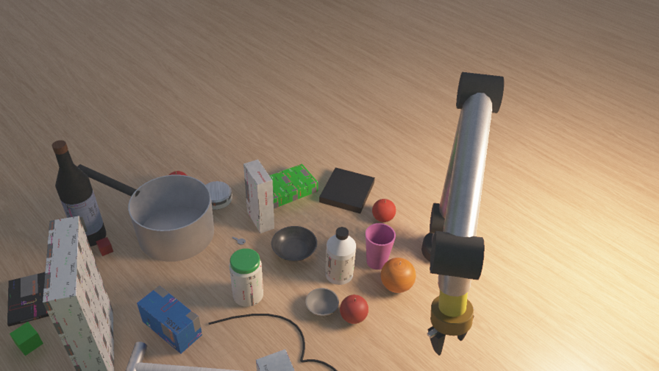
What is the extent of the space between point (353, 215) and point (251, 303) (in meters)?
0.396

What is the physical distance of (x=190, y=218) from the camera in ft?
5.142

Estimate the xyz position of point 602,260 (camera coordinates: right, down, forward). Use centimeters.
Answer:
(70.6, 19.3, 151.5)

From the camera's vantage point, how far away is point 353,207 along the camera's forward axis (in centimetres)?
160.0

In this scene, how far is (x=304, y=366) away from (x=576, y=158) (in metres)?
1.101

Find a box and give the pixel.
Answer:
(259, 196)

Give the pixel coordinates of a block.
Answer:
(26, 338)

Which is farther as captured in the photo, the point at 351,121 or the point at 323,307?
the point at 351,121

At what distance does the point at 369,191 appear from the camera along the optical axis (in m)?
1.656

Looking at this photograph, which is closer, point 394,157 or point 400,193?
point 400,193

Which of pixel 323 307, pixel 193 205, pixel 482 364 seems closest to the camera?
pixel 482 364

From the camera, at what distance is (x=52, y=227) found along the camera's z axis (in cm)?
111.5

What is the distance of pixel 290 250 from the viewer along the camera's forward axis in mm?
1496

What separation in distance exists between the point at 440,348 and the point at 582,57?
1621mm

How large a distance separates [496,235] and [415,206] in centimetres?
22.9

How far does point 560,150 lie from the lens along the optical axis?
1.847m

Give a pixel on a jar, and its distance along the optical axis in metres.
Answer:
(246, 277), 1.290 metres

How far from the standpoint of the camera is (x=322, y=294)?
1.388 metres

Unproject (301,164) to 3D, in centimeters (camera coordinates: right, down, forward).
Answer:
(-8.2, -6.1, 169.5)

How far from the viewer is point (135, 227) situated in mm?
1422
